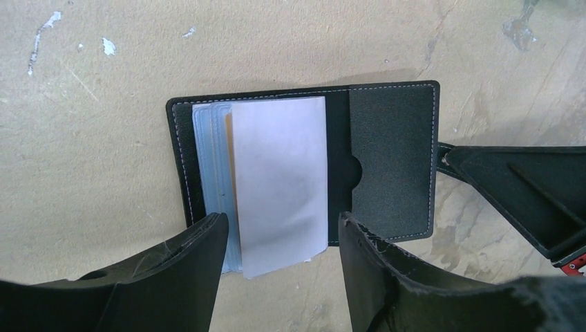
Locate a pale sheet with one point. (x=280, y=180)
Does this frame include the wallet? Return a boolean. True
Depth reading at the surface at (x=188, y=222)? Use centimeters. 16.3 centimetres
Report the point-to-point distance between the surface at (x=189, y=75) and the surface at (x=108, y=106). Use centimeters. 4.1 centimetres
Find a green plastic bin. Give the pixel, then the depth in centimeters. I can't tell, because I don't see any green plastic bin.
